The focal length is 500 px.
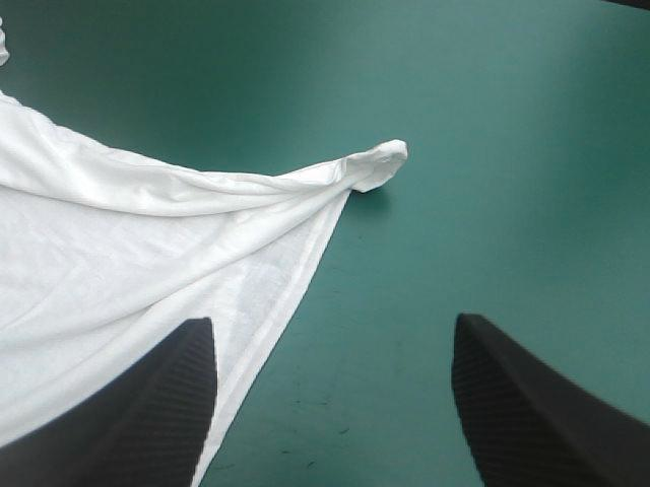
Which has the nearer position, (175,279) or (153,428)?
(153,428)

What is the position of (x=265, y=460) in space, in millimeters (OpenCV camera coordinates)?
(-42, 172, 361)

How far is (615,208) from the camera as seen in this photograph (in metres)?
0.474

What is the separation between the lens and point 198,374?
0.107 metres

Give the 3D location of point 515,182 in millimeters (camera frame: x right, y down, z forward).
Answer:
(182, -36, 480)

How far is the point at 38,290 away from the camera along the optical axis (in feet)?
1.332

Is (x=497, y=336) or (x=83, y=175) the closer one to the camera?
(x=497, y=336)

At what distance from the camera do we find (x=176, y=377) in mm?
95

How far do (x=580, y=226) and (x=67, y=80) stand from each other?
0.512 metres

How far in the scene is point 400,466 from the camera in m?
0.365

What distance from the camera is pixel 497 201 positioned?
470mm

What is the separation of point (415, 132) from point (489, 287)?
16.8 centimetres

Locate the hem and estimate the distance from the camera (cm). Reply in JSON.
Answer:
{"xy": [274, 315], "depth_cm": 40.8}

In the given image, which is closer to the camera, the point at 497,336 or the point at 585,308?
the point at 497,336

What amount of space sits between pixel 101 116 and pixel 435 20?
0.373 m

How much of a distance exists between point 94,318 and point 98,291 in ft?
0.072

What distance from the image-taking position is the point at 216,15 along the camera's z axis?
55.6 centimetres

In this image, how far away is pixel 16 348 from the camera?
1.261ft
